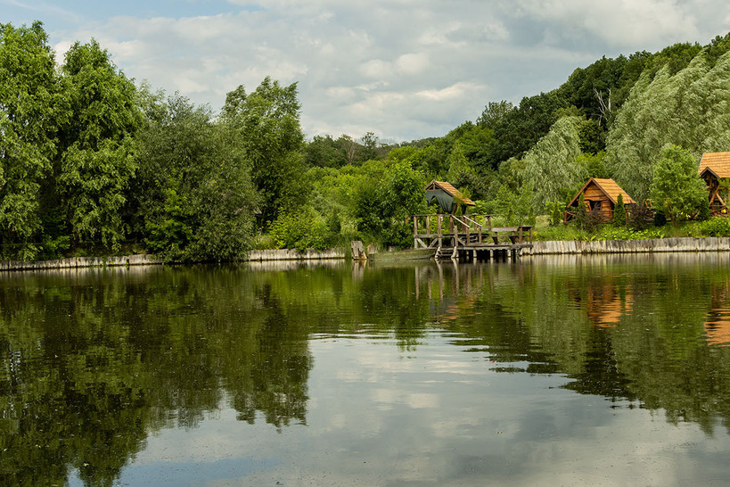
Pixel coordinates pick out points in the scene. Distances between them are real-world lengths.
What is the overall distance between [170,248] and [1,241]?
12.2m

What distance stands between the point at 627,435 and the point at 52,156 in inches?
2125

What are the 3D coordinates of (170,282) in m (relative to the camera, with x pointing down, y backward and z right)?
(1.94, -36.56, -9.70)

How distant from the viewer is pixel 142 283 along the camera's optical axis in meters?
36.4

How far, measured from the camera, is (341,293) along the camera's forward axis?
2833 centimetres

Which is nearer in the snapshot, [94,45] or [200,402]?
[200,402]

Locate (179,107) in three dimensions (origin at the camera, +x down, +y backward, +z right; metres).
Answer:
(-11.02, -59.23, -15.00)

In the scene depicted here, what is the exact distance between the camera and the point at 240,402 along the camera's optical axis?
1108 centimetres

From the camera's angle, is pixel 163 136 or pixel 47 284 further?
pixel 163 136

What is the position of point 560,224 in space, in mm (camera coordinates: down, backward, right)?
(-1545, -57676, 15747)

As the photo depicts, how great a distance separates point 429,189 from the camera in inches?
2473

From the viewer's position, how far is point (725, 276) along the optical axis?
29145mm

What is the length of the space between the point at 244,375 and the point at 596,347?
692 cm

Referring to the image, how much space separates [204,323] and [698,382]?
42.4ft

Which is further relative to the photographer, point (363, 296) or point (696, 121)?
point (696, 121)

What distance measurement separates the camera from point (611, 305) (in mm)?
20690

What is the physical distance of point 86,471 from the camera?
8.34 meters

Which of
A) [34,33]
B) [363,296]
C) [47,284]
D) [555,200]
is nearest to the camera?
[363,296]

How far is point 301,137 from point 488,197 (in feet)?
69.9

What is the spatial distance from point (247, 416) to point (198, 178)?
1932 inches

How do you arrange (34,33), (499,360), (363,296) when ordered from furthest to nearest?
1. (34,33)
2. (363,296)
3. (499,360)

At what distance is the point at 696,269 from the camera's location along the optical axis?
3311 centimetres

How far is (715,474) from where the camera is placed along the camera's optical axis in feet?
24.3
